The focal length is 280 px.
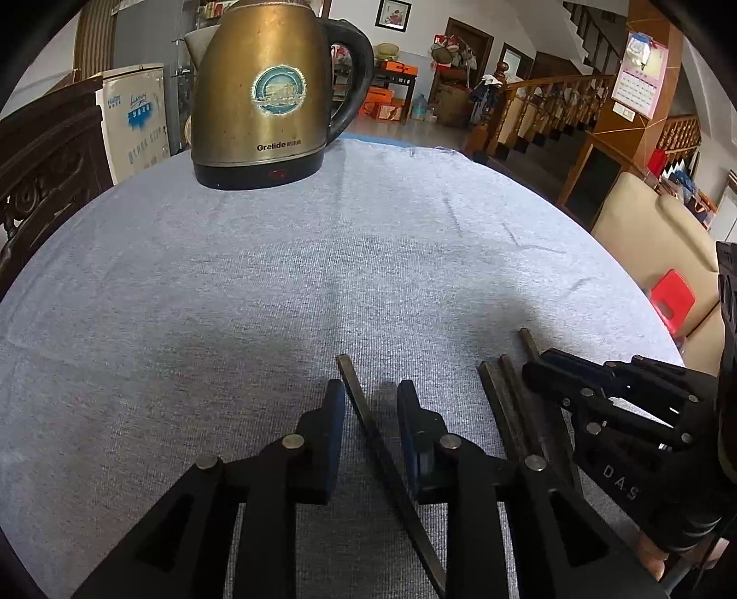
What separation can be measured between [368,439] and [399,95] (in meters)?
4.27

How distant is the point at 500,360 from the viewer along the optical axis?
15.4 centimetres

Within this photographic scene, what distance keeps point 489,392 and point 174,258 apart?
0.735 ft

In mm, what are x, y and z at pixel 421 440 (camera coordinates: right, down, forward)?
(17, 39, 81)

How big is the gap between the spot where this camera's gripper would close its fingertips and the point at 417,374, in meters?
0.03

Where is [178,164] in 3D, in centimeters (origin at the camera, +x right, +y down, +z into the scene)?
(-25.1, -20.2, 27.2)

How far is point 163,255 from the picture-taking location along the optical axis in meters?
0.17

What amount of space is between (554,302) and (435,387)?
149 millimetres

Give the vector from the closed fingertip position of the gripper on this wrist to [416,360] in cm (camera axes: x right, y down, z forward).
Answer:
(2.6, -1.2, 1.7)

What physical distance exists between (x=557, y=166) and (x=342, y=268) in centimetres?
290.5

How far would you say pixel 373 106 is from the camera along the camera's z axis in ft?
9.99

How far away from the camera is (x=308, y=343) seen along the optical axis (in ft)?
0.47

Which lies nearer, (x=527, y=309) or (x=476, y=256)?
(x=527, y=309)

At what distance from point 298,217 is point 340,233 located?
0.132ft

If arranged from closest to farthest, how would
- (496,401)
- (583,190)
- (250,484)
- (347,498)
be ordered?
(250,484), (347,498), (496,401), (583,190)

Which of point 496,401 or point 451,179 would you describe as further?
point 451,179

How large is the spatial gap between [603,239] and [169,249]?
6.480 ft

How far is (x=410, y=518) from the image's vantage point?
9.5cm

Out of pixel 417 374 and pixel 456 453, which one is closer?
pixel 456 453

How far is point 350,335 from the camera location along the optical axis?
15.1cm

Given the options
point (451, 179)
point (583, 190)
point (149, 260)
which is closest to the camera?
point (149, 260)

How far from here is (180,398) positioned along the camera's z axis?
111mm

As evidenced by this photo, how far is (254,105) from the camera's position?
0.591 ft

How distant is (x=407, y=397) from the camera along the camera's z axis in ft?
0.34

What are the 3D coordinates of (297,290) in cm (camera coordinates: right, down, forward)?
(-4.2, -1.6, 16.6)

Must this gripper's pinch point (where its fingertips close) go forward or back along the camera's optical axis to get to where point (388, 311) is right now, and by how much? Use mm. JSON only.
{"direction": "forward", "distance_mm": 36}

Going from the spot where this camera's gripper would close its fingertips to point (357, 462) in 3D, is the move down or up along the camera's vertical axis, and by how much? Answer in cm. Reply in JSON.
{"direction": "down", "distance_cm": 2.8}
